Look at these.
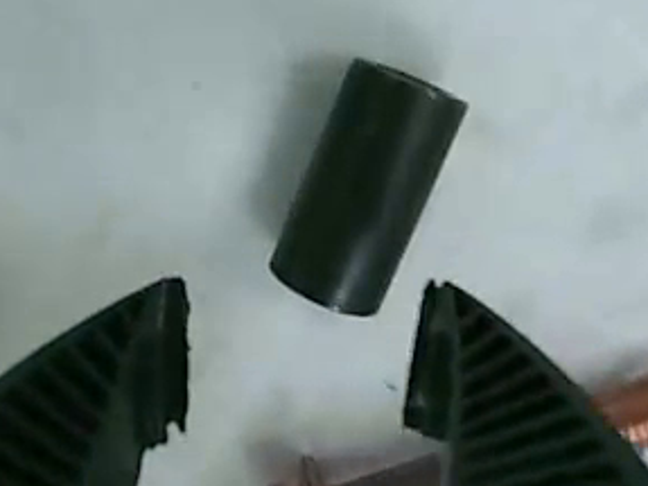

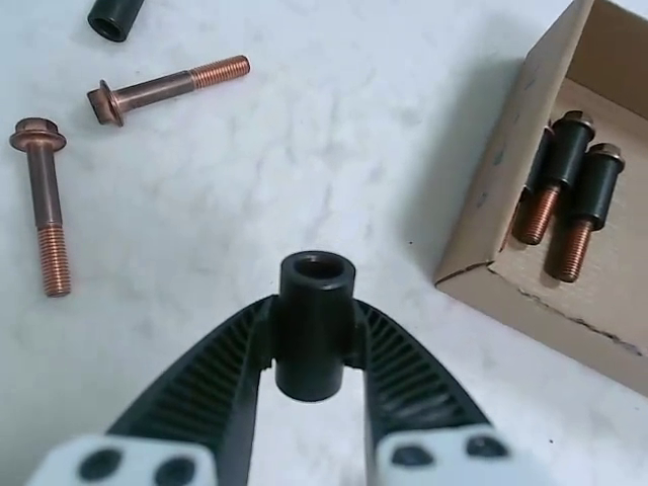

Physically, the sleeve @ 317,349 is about 0.042 m in length.
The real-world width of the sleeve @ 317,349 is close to 0.023 m.
